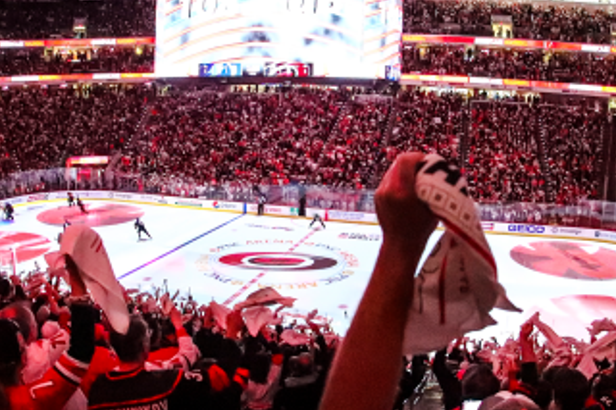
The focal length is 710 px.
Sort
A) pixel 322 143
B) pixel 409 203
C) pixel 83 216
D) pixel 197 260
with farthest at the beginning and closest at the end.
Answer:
pixel 322 143
pixel 83 216
pixel 197 260
pixel 409 203

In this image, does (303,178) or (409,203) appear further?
(303,178)

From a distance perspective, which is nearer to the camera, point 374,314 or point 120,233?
point 374,314

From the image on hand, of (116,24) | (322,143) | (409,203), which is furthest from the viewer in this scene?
(116,24)

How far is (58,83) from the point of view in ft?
184

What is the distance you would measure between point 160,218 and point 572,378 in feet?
106

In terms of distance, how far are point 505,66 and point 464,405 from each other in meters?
44.9

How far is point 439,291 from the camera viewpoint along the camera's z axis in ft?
5.29

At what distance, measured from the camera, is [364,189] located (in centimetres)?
3628

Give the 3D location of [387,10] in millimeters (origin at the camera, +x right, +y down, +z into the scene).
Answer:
(3234, -7834, 28502)

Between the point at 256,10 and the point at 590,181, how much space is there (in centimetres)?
2015

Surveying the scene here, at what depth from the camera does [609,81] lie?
4513 centimetres

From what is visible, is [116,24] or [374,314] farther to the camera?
[116,24]

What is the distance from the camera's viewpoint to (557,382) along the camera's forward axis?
14.2 ft

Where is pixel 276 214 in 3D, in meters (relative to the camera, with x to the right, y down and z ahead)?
(-1.62, 0.50, 36.35)

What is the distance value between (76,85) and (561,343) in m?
54.8

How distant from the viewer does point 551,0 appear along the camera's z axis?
169 feet

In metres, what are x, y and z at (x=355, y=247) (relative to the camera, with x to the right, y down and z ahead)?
(1.99, 1.78, 29.55)

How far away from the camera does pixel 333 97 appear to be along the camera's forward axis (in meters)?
48.1

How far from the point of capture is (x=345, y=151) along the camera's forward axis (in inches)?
1648

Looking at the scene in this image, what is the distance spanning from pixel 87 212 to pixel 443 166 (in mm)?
36877

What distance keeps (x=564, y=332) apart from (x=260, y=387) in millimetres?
14703

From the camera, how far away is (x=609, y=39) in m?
47.0
